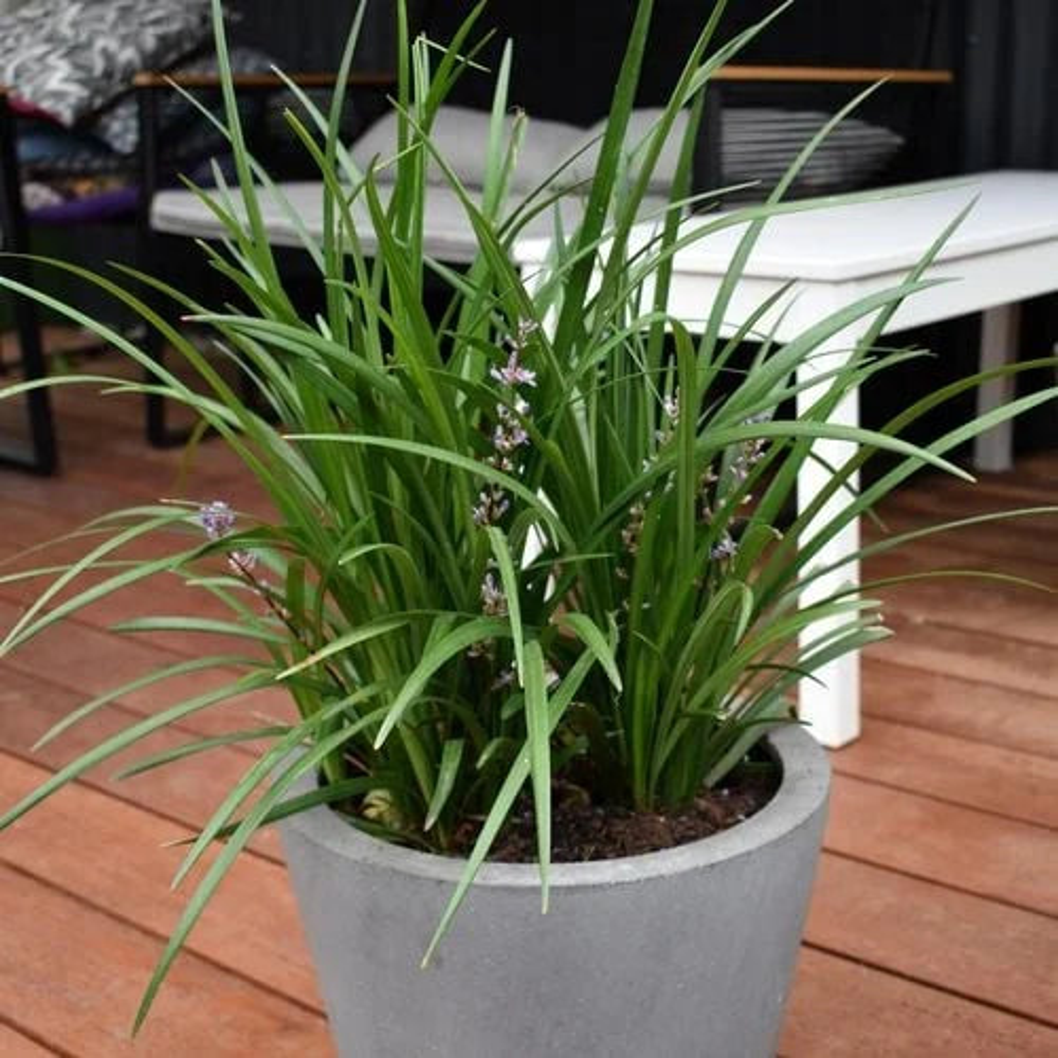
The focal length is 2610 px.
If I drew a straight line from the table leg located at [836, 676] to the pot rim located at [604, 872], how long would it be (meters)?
0.94

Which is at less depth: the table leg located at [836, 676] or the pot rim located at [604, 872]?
pot rim

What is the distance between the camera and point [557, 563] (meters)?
1.93

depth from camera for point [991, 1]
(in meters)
3.99

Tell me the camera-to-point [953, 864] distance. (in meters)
2.50

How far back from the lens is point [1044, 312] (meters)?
4.08

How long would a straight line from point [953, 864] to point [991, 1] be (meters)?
1.89

